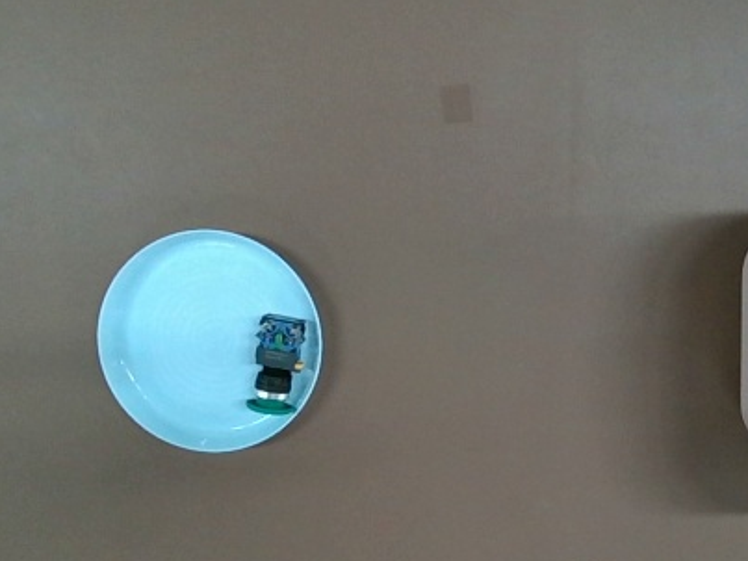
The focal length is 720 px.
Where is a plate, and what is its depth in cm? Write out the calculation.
Position in the image: (182, 309)
Endpoints: (129, 260), (291, 421)
Size in pixels = sqrt((291 - 129)^2 + (421 - 260)^2) = 228 px
True size ≈ 18.6 cm
Depth = focal length * true size / size in pixels = 720 * 18.6 / 228 = 58.7 cm
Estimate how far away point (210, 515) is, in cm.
62.5
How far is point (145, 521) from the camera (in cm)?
62.7
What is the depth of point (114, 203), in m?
0.59
